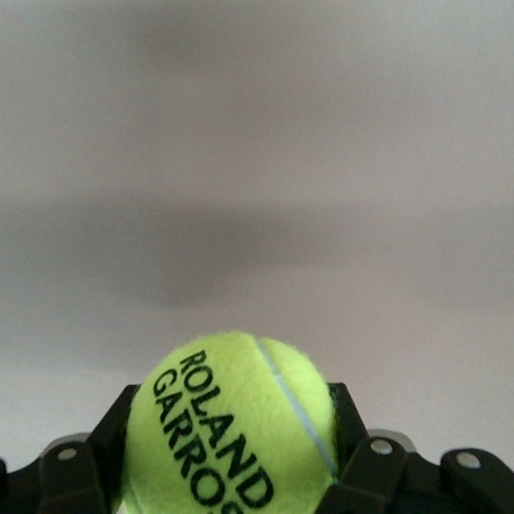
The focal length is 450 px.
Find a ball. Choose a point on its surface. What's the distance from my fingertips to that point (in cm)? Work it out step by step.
Where the fingertips would meet: at (235, 400), depth ≈ 16.4 cm
Ball: at (230, 429), depth ≈ 10.5 cm
Ahead = object depth - fingertip depth = 10.5 - 16.4 = -5.9 cm
Right of the fingertips ≈ 0.3 cm
Down from the fingertips ≈ -1.5 cm
Total distance = sqrt(ahead^2 + right^2 + down^2) = sqrt((-5.9)^2 + 0.3^2 + (-1.5)^2) = 6.1 cm
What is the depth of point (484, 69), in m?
0.202
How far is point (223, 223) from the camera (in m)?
0.255
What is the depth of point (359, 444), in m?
0.112
